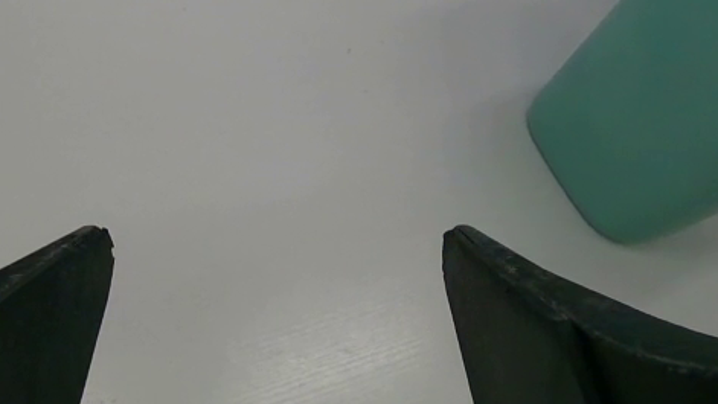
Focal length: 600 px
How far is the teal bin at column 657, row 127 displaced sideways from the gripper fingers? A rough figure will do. Right 0.29 m.
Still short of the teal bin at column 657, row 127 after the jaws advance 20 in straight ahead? No.
